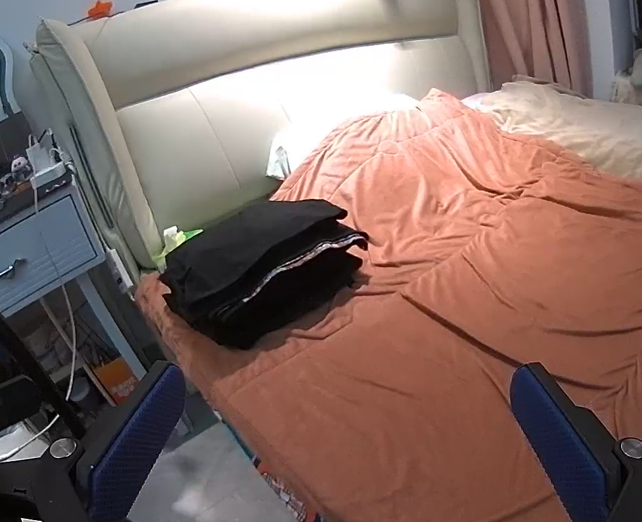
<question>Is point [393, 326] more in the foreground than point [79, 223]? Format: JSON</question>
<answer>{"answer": true}</answer>
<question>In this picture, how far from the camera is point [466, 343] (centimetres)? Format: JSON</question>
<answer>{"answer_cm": 49.5}</answer>
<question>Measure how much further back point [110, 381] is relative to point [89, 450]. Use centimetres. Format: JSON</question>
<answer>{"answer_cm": 87.0}</answer>
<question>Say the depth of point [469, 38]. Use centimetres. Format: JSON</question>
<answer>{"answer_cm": 147.0}</answer>
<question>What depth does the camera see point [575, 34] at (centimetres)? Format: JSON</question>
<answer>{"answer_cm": 114.5}</answer>
